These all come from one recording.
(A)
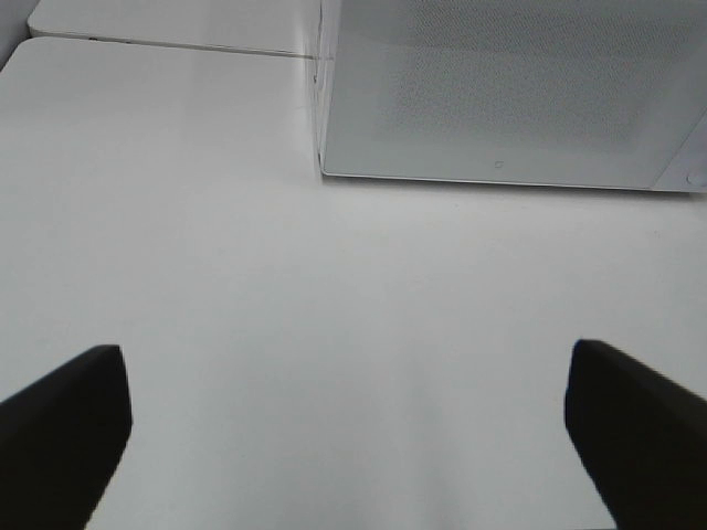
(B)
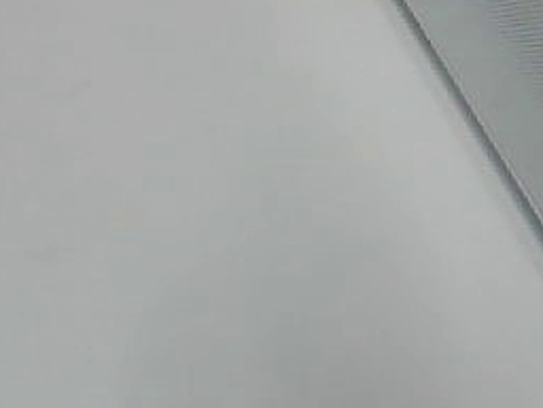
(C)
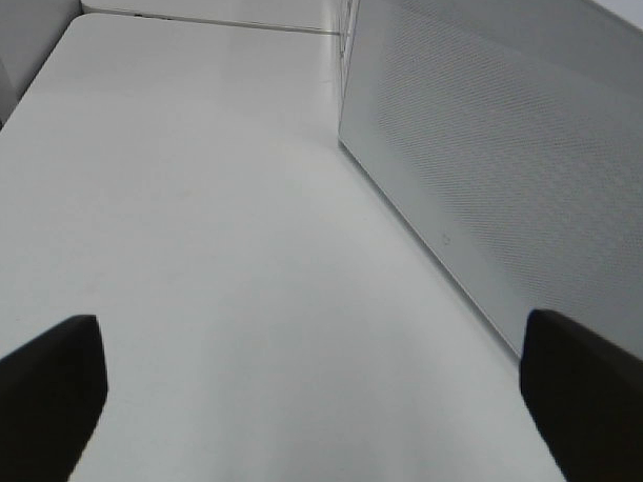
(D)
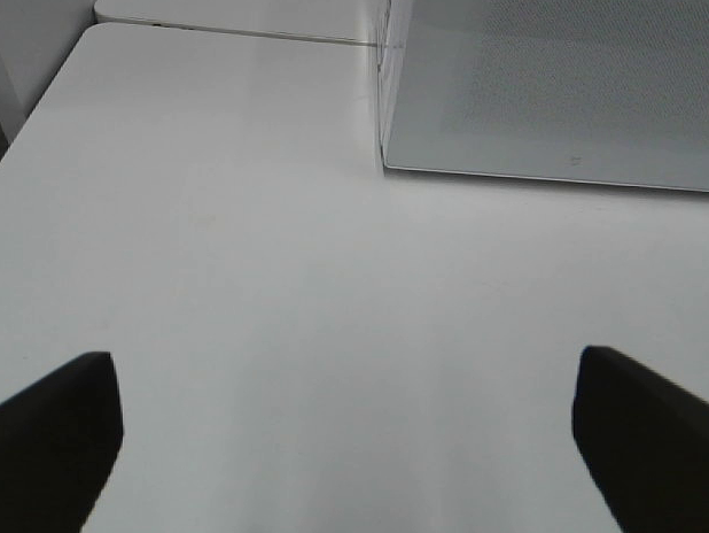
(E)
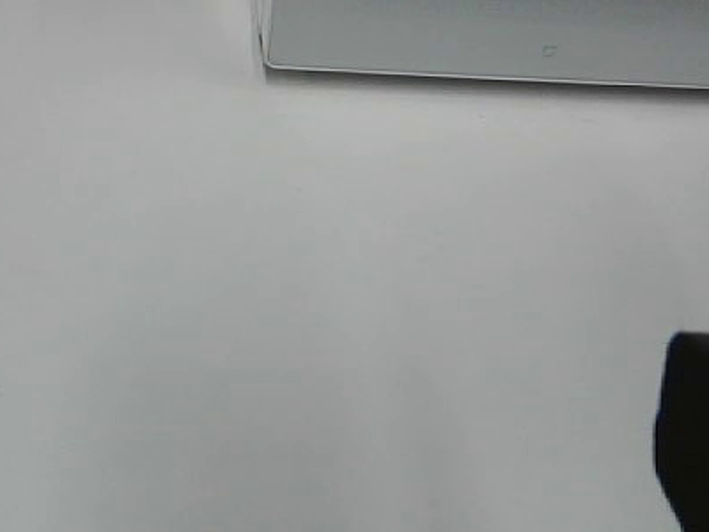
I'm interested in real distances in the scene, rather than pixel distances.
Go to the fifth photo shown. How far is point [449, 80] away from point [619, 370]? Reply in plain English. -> Roughly 21.7cm.
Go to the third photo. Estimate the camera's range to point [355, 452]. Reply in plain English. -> It's 34.9cm away.
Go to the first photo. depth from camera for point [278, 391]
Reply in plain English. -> 39.3cm or so.
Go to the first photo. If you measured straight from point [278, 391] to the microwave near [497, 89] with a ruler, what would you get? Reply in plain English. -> About 31.2cm, straight-line.
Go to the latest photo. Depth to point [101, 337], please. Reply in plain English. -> About 41.5cm from the camera.
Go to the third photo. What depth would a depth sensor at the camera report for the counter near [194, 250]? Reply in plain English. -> Close to 44.6cm.
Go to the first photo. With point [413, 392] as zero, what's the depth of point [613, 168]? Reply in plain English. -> Roughly 15.5cm.
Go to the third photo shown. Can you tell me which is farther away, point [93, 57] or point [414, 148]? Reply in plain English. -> Point [93, 57] lies farther out.
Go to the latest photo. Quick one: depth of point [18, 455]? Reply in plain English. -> I'd estimate 37.6cm.
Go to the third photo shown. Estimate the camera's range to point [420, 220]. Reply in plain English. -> Maybe 44.0cm.
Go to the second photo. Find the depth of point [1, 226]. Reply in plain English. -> About 44.5cm from the camera.
